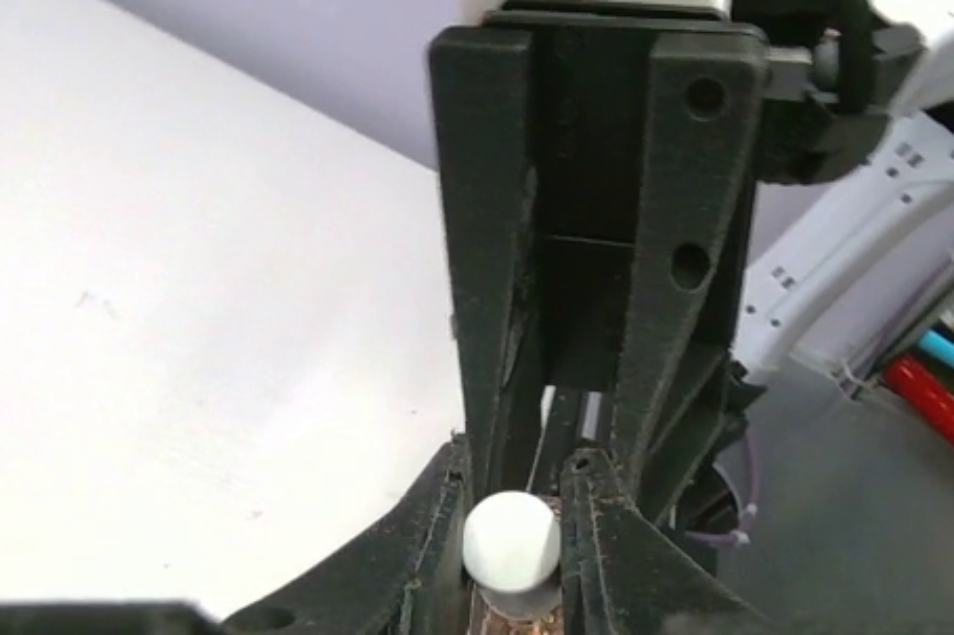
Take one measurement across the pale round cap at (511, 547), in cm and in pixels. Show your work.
Actual span: about 1.5 cm
Endpoints: (511, 491), (511, 594)
Span in pixels = 594 - 491 = 103 px
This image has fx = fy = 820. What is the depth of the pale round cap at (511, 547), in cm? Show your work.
Depth = focal length * actual span / span in pixels = 820 * 1.5 / 103 = 11.9 cm
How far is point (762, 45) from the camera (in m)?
0.160
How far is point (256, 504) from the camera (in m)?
0.496
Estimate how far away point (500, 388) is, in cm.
17.4
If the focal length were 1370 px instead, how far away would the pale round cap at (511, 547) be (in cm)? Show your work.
Depth = focal length * actual span / span in pixels = 1370 * 1.5 / 103 = 20.0 cm
